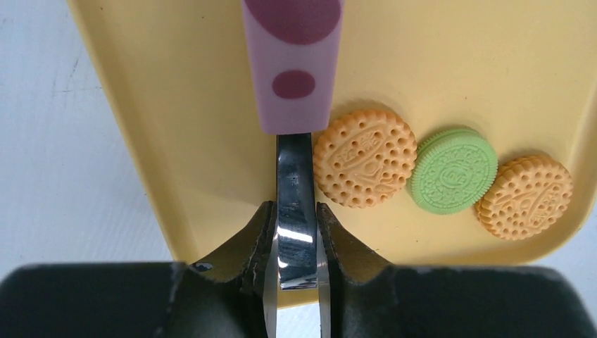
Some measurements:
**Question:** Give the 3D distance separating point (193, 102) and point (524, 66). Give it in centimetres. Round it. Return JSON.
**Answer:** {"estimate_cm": 15}

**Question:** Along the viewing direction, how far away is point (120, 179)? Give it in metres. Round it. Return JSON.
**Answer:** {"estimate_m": 0.14}

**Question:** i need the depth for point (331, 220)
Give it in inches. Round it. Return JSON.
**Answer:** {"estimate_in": 5}

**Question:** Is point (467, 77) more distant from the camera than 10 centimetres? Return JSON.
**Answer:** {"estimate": true}

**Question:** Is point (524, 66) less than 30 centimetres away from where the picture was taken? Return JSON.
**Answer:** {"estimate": true}

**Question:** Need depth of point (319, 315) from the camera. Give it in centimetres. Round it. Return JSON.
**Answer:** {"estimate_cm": 20}

